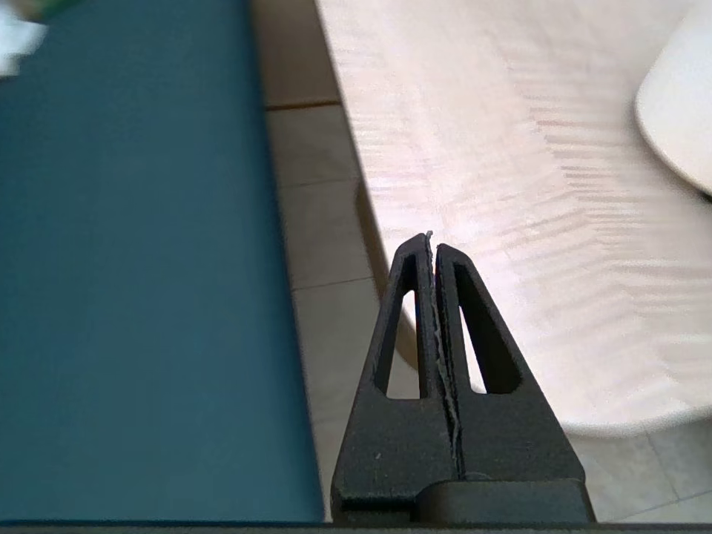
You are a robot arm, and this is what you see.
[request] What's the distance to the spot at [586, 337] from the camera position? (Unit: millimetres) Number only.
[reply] 349
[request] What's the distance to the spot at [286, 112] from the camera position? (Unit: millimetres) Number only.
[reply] 1478
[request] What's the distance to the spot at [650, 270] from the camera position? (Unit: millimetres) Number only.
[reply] 381
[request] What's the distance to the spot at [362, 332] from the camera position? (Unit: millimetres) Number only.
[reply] 1102
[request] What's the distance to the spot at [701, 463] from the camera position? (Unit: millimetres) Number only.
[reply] 1007
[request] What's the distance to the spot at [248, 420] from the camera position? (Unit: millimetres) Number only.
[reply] 583
